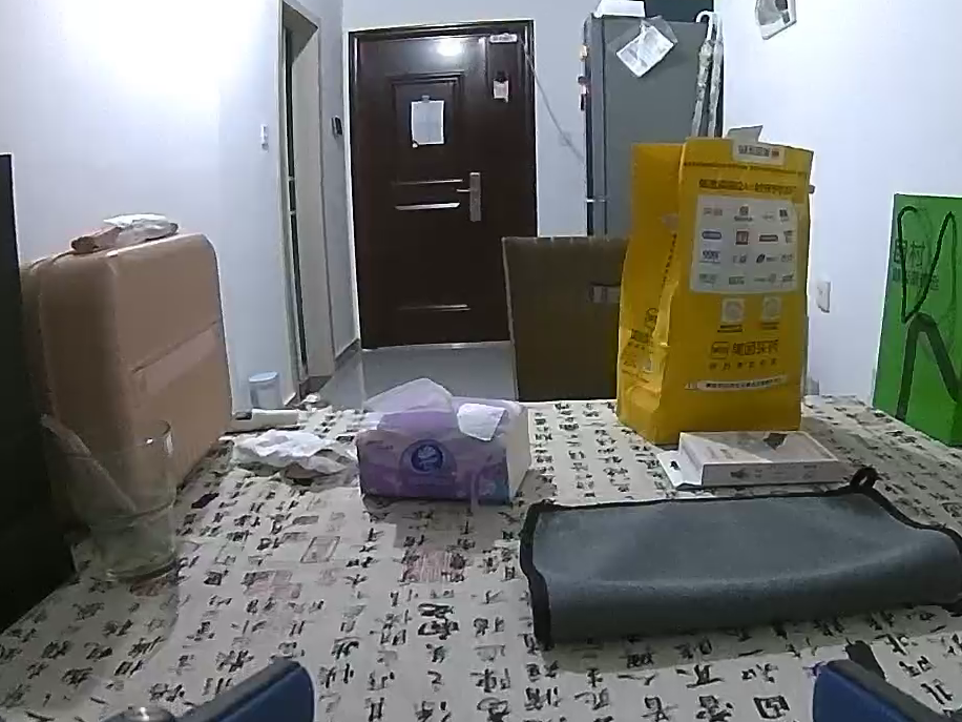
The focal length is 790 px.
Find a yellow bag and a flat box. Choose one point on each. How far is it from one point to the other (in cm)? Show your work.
Yellow bag: pixel (717, 329), depth ≈ 74.4 cm
Flat box: pixel (759, 458), depth ≈ 68.9 cm
Offset in the image plane ≈ 12.9 cm
Depth offset = 74.4 − 68.9 = 5.5 cm
Straight-line distance = √(offset in the image plane² + depth offset²) = √(12.9² + 5.5²) = 14.0 cm
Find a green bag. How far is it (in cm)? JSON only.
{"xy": [954, 313], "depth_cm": 76.5}
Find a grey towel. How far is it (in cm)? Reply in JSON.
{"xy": [738, 556], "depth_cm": 52.3}
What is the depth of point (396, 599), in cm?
50.6
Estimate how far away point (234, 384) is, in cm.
291.2
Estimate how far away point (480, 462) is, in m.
0.64
